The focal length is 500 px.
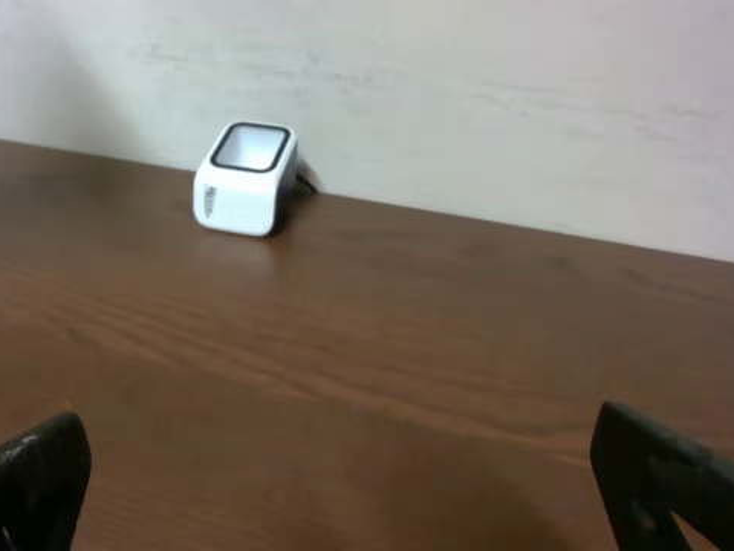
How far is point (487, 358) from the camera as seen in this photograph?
37.8 centimetres

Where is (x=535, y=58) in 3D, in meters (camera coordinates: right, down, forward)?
(0.168, -0.217, 0.507)

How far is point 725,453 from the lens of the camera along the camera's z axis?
1.065 ft

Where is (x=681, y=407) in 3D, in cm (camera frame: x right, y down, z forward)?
(21.6, 9.1, 35.6)

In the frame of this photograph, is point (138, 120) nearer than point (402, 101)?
No

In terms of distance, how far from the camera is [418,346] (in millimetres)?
382

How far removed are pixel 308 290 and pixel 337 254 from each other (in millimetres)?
71

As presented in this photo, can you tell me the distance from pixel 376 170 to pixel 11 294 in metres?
0.395

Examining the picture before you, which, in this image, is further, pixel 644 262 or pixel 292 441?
pixel 644 262

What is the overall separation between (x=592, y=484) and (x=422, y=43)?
43.2 centimetres

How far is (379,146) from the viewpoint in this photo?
0.581m

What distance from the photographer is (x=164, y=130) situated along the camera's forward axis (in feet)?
2.051

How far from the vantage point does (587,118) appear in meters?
0.525

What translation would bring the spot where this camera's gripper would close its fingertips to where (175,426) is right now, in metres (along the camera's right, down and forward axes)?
(-0.108, 0.056, 0.196)

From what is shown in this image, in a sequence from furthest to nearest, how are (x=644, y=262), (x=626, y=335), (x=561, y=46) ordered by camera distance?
1. (x=644, y=262)
2. (x=561, y=46)
3. (x=626, y=335)

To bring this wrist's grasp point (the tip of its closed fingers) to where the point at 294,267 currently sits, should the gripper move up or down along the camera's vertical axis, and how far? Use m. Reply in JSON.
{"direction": "up", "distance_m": 0.042}

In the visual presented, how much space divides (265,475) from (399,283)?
0.755 ft

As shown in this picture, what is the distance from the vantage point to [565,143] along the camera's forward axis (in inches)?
21.30

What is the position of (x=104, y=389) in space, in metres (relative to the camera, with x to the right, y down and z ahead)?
(-0.170, 0.074, 0.309)

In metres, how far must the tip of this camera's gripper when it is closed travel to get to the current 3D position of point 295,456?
0.204

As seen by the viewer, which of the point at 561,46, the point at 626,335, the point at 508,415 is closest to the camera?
the point at 508,415

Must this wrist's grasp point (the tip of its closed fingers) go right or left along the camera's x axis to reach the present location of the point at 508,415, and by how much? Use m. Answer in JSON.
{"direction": "right", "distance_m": 0.099}

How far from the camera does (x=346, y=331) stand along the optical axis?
389 mm

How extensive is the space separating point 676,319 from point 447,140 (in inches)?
11.21

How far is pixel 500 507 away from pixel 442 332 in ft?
0.497

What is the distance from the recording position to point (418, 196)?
60.1 cm

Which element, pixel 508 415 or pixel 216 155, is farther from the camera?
pixel 216 155
